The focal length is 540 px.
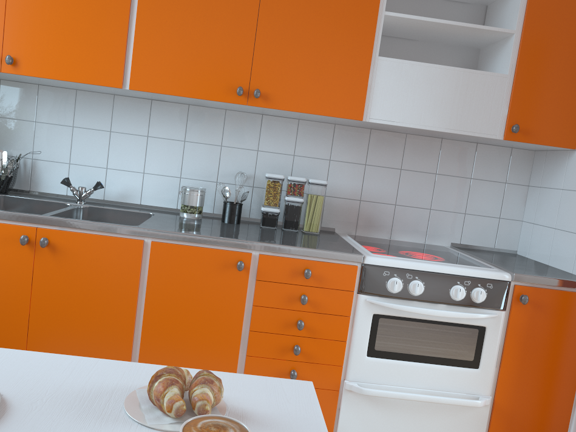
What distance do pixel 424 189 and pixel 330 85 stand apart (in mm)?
819

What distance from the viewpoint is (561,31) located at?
2.44m

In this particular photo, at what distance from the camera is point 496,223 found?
2.89m

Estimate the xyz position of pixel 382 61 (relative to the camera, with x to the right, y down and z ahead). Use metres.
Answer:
(0.42, -0.68, 2.40)

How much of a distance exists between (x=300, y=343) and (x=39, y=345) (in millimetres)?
1034

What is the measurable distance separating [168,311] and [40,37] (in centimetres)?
129

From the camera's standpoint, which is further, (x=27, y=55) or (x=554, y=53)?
(x=554, y=53)

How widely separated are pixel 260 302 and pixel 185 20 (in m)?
1.24

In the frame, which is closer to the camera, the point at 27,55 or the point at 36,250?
the point at 36,250

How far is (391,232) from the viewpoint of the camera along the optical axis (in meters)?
2.85

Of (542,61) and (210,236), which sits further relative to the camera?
(542,61)

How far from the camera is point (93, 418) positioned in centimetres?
80

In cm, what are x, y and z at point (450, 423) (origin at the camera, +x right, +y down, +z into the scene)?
(67, 86, 227)

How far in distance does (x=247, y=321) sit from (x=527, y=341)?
115cm

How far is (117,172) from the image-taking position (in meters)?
2.69

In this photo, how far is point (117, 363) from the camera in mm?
1008

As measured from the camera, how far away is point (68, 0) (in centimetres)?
225

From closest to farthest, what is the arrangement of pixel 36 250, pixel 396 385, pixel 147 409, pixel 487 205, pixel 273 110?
pixel 147 409
pixel 36 250
pixel 396 385
pixel 273 110
pixel 487 205

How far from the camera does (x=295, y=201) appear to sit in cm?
257

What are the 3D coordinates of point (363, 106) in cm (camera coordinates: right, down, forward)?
(34, -49, 240)

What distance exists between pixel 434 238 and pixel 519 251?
1.48 feet

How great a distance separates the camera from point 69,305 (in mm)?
2079

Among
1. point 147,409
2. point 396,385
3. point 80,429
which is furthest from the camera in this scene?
point 396,385
